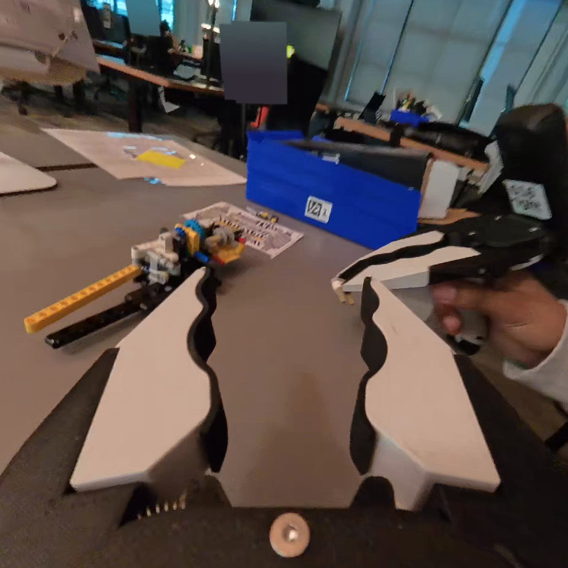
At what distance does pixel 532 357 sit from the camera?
0.274 meters

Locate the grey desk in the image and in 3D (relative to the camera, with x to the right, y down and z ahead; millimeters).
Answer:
(6, 254), at (-246, -24, 309)

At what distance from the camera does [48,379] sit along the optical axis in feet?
0.686

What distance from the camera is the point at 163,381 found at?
0.266ft

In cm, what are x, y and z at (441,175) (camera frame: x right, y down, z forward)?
(23.0, -15.5, 49.0)

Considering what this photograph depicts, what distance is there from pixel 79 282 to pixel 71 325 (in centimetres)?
8.0

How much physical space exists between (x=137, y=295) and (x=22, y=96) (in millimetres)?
4361

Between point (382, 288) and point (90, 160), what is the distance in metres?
0.606

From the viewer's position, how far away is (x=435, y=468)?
60 millimetres

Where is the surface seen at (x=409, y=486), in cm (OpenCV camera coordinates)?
(2.5, 4.0, 6.3)

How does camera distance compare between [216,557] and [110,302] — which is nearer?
[216,557]

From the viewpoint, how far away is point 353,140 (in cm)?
192.4

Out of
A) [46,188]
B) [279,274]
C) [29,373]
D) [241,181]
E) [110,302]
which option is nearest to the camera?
[29,373]

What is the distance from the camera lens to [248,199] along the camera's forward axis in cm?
58.8

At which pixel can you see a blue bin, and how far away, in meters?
(332, 185), 0.503 meters

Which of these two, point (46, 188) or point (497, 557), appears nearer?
point (497, 557)

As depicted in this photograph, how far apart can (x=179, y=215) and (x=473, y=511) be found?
466 mm

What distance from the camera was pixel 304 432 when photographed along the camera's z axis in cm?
21.5

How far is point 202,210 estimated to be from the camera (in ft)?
1.639
